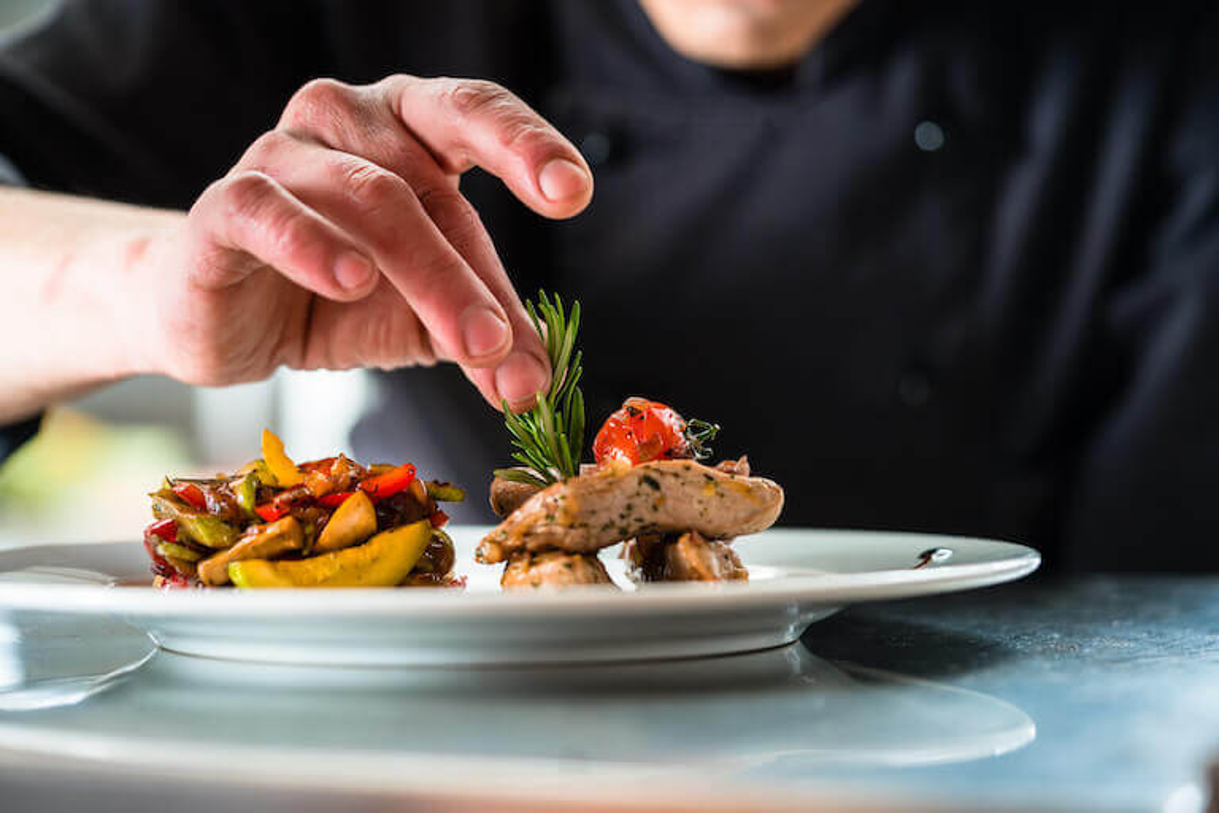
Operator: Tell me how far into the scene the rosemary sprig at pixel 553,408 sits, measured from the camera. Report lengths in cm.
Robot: 53.4 centimeters
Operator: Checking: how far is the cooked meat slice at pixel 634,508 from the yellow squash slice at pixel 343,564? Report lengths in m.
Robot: 0.073 meters
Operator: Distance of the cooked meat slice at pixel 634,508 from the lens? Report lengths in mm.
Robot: 456 millimeters
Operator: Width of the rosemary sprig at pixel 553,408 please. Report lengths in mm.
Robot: 22 millimeters
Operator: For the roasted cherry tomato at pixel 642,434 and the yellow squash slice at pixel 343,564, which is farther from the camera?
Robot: the roasted cherry tomato
